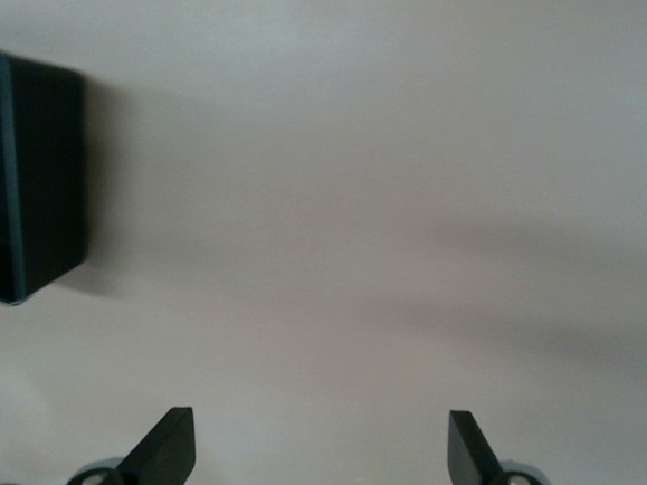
(1) To get my fingers lined up with the black box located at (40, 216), which way and how far do I move sideways (millimeters)? Answer in a sentence.
Solution: I'd say 301 mm to the left.
(2) Distance from the jaw tips to the black box along the approach axis (millimeters)? Tell me briefly.
Solution: 278 mm.
